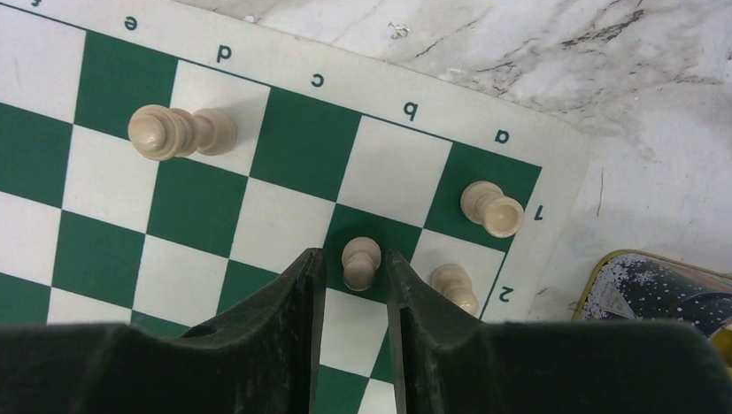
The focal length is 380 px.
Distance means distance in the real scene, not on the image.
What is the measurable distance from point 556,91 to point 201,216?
15.1 cm

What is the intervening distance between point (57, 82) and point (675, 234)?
259mm

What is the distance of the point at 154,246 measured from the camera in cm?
16.5

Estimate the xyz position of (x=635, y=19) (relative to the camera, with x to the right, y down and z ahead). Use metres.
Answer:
(0.100, -0.070, 0.141)

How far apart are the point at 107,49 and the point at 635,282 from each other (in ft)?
0.717

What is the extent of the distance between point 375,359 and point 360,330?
1.6cm

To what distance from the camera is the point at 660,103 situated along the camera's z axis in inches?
5.77

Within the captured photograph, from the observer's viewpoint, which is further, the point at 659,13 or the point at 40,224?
the point at 40,224

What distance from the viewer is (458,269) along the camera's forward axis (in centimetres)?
15.9

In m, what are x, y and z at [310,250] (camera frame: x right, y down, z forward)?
(-0.020, 0.016, 0.139)

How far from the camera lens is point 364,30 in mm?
145

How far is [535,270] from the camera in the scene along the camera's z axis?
0.161 meters

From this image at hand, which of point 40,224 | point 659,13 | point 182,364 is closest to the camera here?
point 182,364

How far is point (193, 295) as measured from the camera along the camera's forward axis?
6.63 inches

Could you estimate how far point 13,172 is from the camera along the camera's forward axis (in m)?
0.160

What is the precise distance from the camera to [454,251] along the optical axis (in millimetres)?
160

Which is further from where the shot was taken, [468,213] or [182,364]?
[468,213]

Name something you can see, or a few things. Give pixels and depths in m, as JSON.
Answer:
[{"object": "rook", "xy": [491, 209], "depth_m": 0.126}, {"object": "pale pawn", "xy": [361, 260], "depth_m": 0.145}, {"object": "board", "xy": [194, 206], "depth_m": 0.160}]
